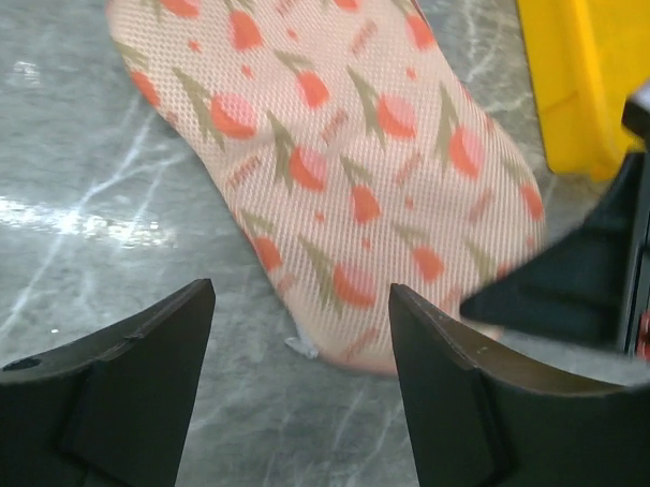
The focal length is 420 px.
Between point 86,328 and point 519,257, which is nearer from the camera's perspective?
point 86,328

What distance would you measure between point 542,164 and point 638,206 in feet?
0.56

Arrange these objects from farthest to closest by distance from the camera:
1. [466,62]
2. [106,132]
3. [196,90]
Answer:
1. [466,62]
2. [106,132]
3. [196,90]

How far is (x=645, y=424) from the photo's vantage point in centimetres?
3.9

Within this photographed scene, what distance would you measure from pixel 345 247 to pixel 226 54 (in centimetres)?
12.4

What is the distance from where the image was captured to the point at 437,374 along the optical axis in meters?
0.10

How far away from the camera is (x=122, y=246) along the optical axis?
0.24 m

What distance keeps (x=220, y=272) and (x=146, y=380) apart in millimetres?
162

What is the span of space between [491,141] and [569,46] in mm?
135

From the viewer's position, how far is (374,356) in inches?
9.17

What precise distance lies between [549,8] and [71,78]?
13.81 inches

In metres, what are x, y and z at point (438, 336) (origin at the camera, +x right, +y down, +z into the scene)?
(0.026, 0.021, 0.096)

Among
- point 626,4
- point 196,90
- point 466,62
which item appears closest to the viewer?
point 196,90

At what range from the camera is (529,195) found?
0.25m

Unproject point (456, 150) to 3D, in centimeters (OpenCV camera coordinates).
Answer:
(7.8, -5.5, 25.0)

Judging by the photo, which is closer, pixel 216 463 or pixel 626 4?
pixel 216 463

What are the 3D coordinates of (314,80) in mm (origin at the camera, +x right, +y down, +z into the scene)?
(-6, -93, 240)

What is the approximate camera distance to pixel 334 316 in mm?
229

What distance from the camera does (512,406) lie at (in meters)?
0.06

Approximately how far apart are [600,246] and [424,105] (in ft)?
0.40

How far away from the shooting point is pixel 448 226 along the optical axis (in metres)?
0.25

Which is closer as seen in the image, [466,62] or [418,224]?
[418,224]

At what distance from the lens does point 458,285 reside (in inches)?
9.63
